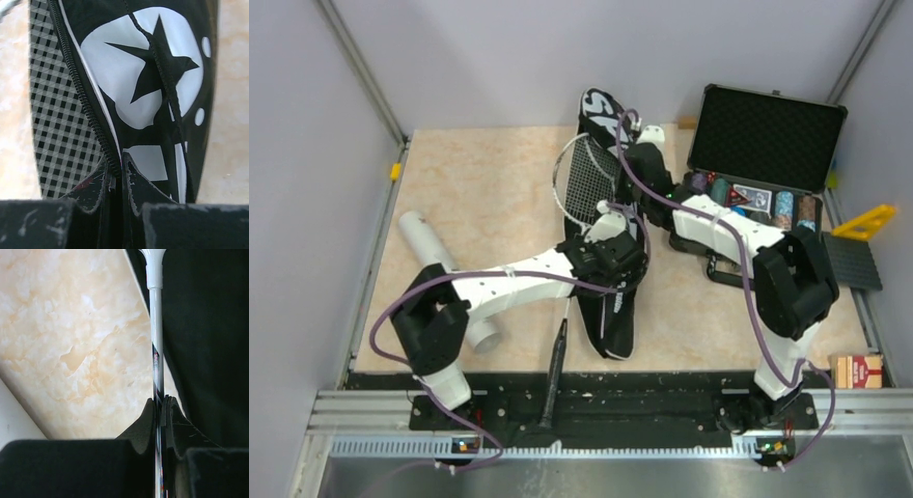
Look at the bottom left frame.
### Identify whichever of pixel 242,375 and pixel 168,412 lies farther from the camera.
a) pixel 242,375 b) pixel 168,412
a

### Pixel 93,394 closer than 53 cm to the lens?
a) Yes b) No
a

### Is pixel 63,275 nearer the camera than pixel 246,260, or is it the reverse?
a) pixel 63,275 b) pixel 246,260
b

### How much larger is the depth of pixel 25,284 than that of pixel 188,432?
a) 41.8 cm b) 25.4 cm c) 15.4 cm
b

